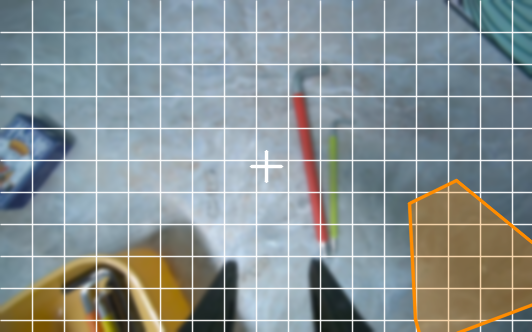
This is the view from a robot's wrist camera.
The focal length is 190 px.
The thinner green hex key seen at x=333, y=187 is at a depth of 238 mm.
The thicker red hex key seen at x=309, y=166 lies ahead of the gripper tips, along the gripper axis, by 146 mm.
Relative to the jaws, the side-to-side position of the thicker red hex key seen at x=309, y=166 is 49 mm right.
